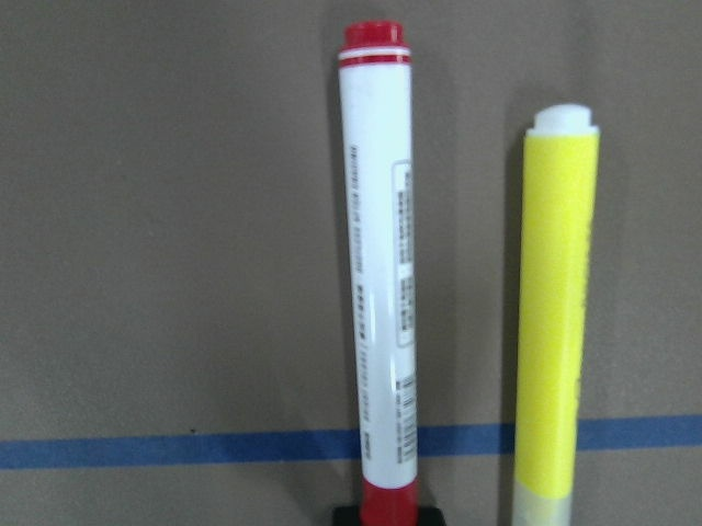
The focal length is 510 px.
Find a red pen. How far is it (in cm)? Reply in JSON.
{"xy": [377, 273], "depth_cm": 12.1}
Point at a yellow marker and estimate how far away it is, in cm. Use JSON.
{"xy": [554, 317], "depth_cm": 12.4}
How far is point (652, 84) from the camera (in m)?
0.118
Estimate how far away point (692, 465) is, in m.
0.147
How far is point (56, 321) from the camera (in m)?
0.143
